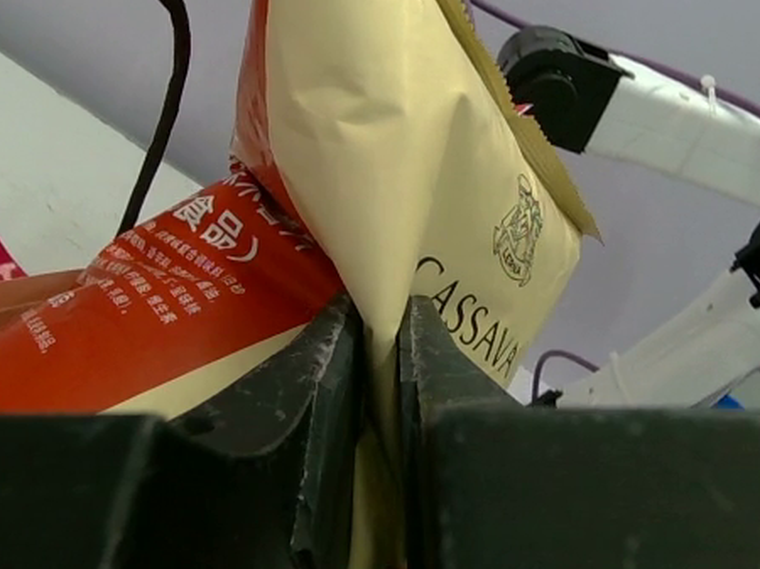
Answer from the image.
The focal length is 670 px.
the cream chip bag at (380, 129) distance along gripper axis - 0.6 cm
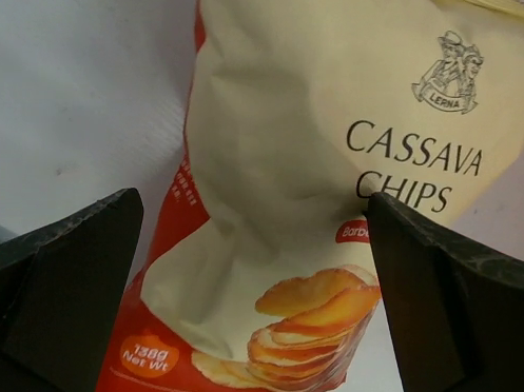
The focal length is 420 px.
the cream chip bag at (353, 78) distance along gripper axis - 1.8 cm
